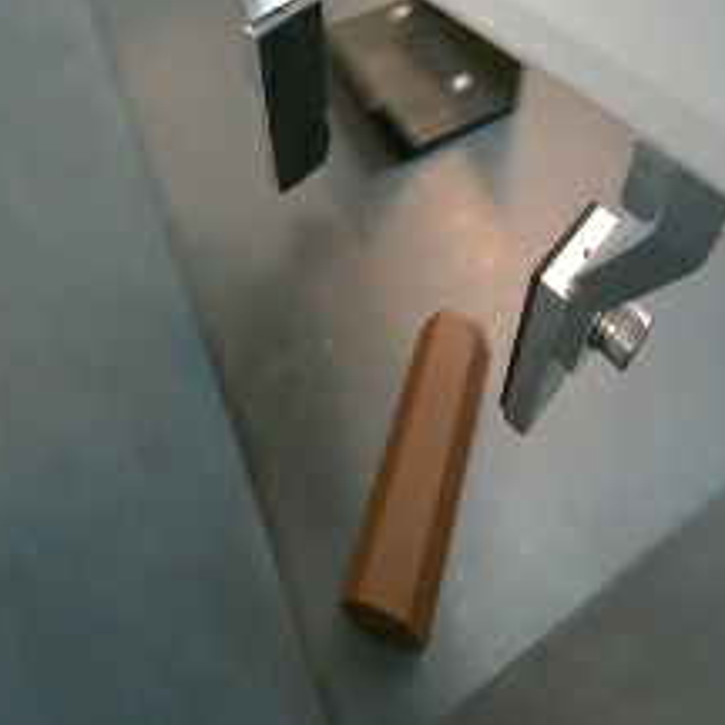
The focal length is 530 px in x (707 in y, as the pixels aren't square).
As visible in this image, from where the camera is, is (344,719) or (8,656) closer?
(8,656)

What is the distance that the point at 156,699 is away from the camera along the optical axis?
0.14 metres

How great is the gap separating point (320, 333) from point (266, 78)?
0.372ft

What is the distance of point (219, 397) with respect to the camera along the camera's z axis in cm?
22.9

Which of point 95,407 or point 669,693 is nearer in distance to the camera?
point 669,693

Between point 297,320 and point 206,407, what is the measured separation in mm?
62

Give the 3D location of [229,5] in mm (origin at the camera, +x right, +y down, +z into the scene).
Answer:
(-101, -204, 400)

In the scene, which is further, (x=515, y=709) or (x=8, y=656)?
(x=515, y=709)

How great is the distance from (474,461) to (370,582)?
7.3 cm

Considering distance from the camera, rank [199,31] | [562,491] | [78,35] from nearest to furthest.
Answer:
[562,491] < [78,35] < [199,31]

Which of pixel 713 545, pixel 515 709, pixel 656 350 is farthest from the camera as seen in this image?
pixel 656 350

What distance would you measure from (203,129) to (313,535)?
219 millimetres

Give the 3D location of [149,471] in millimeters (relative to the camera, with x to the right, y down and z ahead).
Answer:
(-74, 28, 182)

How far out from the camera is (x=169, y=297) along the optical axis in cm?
24.6

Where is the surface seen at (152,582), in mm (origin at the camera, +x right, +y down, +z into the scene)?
(-64, 50, 160)

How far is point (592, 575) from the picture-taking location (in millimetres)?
201

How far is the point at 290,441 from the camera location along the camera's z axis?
0.23 meters

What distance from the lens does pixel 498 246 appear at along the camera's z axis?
0.926ft

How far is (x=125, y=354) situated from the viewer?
20.7 centimetres

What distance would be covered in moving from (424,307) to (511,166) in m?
0.10

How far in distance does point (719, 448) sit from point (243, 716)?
21.1 centimetres

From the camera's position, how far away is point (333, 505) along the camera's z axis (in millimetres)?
218

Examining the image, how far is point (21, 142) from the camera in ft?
0.79
